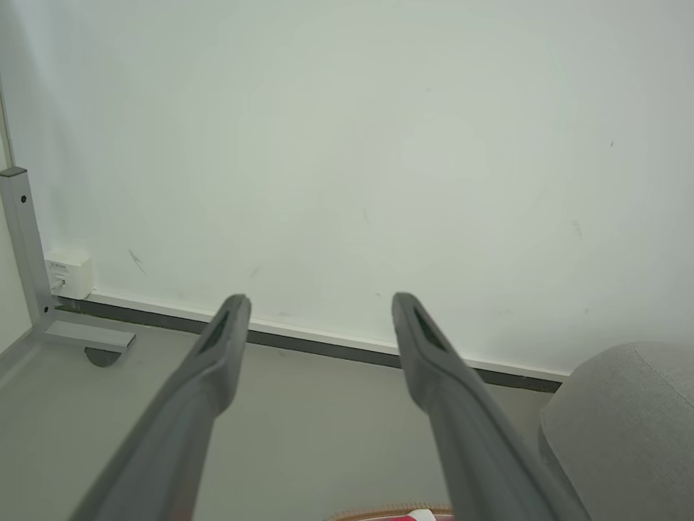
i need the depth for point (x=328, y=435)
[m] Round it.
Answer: 0.67m.
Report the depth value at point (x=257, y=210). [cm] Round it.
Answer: 69cm.
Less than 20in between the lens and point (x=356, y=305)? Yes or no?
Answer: No.
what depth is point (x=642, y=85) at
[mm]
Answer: 633mm.
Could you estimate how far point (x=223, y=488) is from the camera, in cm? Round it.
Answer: 53cm.
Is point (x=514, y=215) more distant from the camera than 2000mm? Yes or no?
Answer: No.
